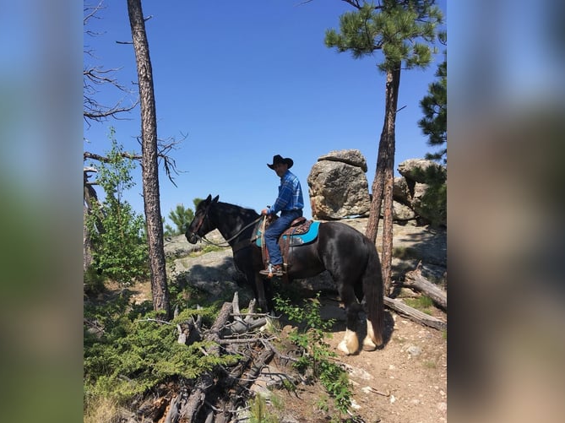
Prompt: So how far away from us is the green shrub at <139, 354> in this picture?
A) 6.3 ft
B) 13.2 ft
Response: B) 13.2 ft

